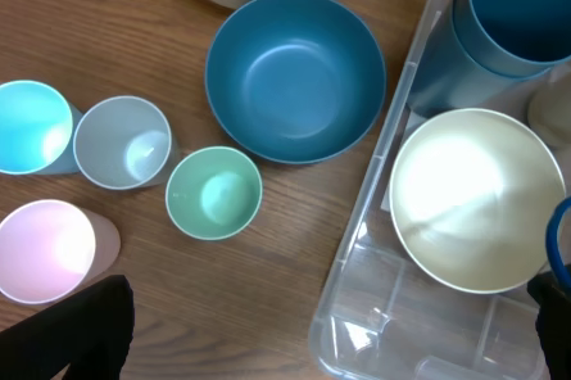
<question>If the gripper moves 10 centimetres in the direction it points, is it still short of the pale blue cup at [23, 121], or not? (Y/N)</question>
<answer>Y.</answer>
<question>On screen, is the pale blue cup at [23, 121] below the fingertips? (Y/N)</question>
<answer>N.</answer>
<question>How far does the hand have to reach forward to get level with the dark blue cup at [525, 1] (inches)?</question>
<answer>10.3 inches.</answer>
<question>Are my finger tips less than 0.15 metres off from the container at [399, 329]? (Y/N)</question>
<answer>N.</answer>
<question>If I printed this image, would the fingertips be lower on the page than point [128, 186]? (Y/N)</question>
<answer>Y.</answer>
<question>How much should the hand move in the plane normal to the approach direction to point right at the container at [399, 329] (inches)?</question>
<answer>2.4 inches right, then 10.9 inches down.</answer>
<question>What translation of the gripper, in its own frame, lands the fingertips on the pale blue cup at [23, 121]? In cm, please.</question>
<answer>28.5 centimetres left, then 6.8 centimetres down, then 27.4 centimetres forward.</answer>
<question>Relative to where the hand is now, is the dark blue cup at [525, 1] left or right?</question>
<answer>Right.</answer>
